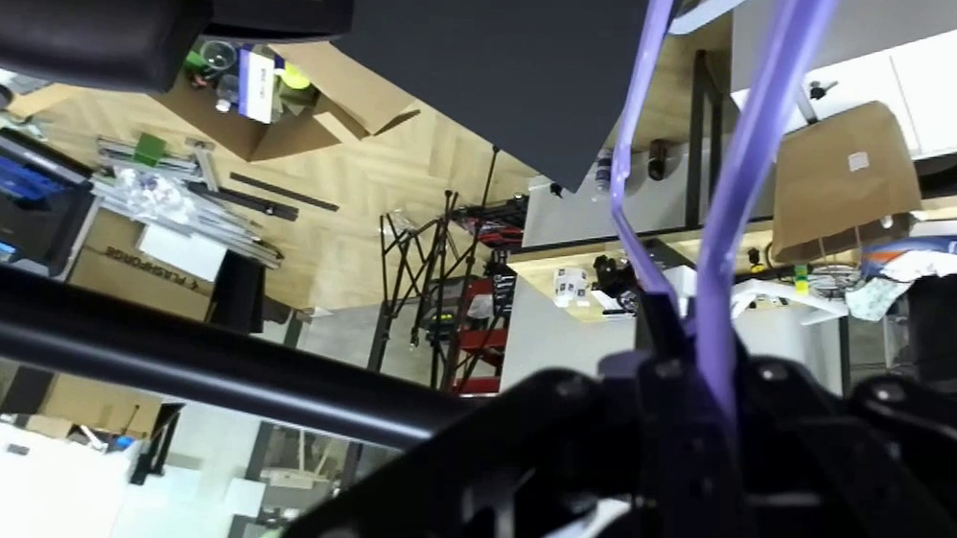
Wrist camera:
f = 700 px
Camera-to-paper bag range, in m?

1.44 m

I'm curious how wide the paper bag is. (in m)

0.28 m

I want to know how far the brown box at [374, 105] is from the camera. (in m)

2.02 m

